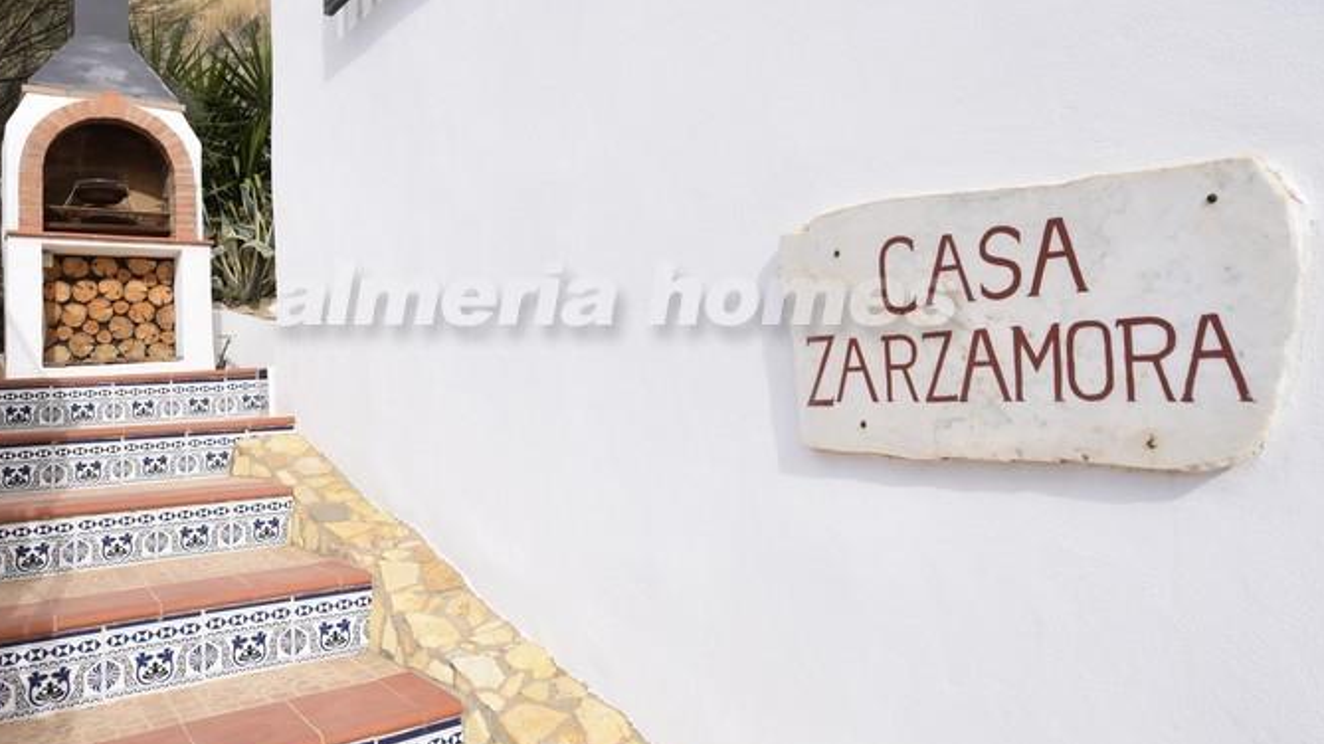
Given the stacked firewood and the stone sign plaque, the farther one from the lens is the stacked firewood.
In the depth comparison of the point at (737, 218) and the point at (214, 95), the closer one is the point at (737, 218).
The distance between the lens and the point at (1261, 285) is 4.4 feet.
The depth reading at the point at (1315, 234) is 4.3 feet.
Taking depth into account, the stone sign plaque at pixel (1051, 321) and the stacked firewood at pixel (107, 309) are 13.5 feet apart.
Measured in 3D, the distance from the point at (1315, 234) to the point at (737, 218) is 2.9 feet.
